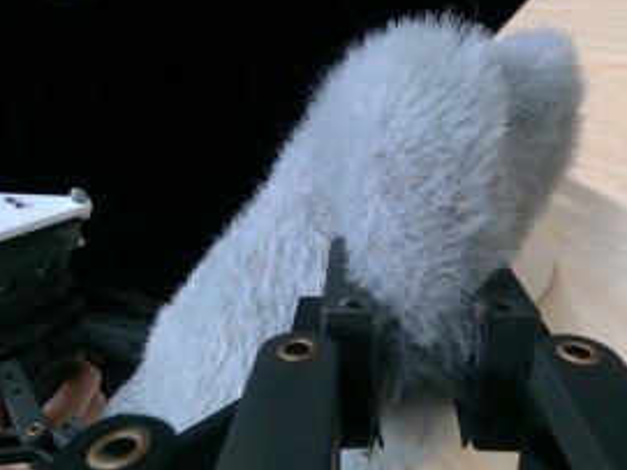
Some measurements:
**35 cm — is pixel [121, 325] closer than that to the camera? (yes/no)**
yes

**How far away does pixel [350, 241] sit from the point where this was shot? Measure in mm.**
Estimated at 94 mm.

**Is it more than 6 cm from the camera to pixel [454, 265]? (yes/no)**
yes

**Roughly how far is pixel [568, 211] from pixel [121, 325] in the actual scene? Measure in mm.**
The distance is about 300 mm.

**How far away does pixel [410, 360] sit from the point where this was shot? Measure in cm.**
Pixel [410, 360] sits about 8.8 cm away.

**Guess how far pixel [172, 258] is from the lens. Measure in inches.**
43.3 in from the camera.

